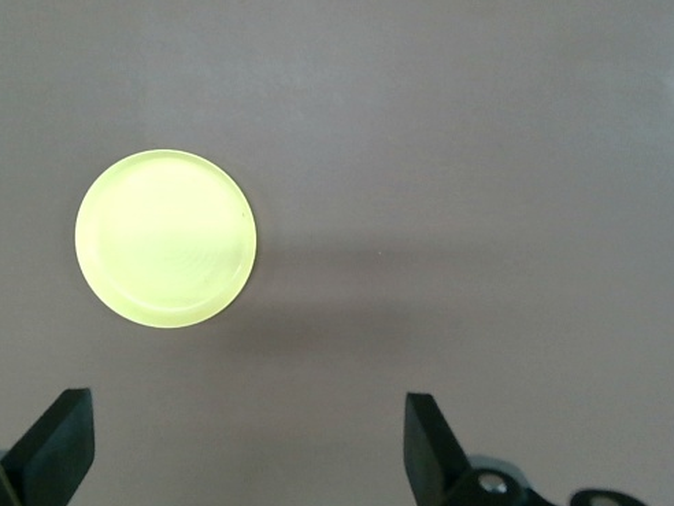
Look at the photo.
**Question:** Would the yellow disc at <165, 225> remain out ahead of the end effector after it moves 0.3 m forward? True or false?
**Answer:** true

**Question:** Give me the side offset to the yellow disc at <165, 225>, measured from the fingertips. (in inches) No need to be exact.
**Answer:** 5 in to the left

